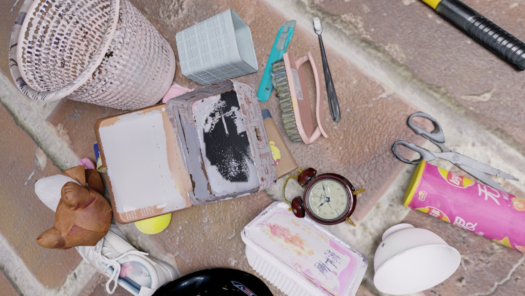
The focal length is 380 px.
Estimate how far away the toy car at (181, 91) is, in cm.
67.8
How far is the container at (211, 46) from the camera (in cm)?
64.4
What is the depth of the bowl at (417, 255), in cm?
53.1
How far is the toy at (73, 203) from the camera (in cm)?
64.8
